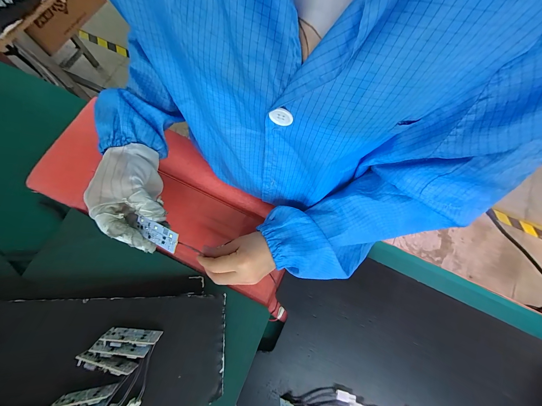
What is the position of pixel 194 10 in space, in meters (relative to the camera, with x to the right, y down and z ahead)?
(-0.054, -0.137, 0.167)

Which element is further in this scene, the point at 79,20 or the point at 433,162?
the point at 79,20

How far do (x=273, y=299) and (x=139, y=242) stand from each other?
0.21 meters

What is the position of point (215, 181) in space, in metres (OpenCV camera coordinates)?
(-0.094, -0.036, 0.396)

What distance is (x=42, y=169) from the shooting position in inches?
15.04

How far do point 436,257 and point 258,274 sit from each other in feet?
3.90

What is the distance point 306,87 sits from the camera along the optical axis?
0.16 meters

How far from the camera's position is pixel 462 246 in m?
1.16

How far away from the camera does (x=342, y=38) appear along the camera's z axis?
0.13m

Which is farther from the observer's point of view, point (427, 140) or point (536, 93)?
point (427, 140)

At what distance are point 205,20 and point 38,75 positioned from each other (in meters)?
0.81

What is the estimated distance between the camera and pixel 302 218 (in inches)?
11.66

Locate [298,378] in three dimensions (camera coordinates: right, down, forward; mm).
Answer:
(39, 248, 331)

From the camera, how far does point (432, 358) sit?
1.091 feet

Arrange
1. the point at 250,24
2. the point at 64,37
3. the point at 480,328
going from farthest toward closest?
the point at 64,37
the point at 480,328
the point at 250,24

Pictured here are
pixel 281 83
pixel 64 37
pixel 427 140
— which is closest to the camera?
pixel 281 83

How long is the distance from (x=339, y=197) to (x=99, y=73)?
5.571 ft

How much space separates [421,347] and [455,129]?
31.5 centimetres

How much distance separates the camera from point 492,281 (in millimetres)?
1113

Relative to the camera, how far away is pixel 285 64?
6.49 inches

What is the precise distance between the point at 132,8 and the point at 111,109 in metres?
0.14

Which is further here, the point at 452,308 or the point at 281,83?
the point at 452,308

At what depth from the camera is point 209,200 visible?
1.313ft
